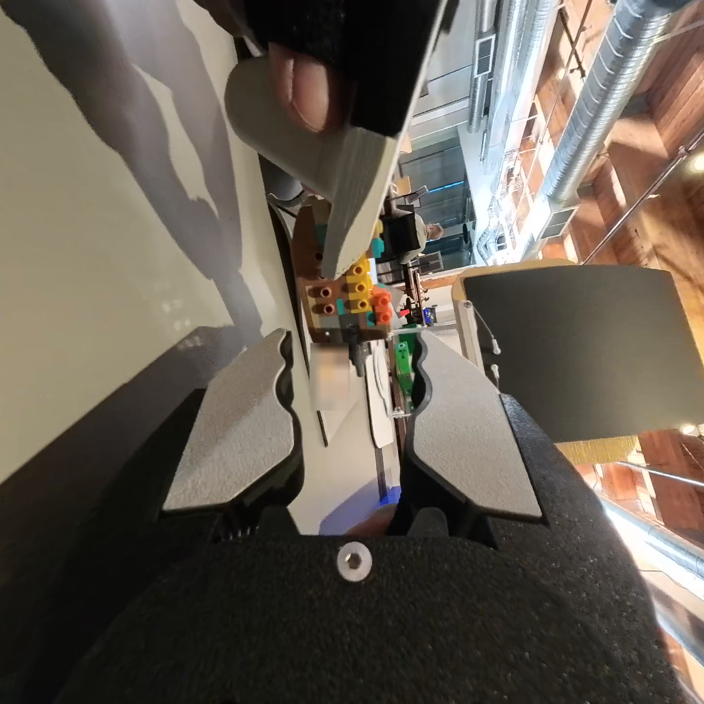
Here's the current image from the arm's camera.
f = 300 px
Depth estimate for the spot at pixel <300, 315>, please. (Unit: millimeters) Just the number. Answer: 228
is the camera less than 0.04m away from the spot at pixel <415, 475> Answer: No.
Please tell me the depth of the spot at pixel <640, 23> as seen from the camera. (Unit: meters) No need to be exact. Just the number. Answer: 2.03
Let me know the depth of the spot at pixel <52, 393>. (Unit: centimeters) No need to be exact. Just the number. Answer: 8
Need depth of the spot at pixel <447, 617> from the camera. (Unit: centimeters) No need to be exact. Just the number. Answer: 4
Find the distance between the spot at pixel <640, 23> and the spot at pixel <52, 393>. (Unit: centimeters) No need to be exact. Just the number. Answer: 363
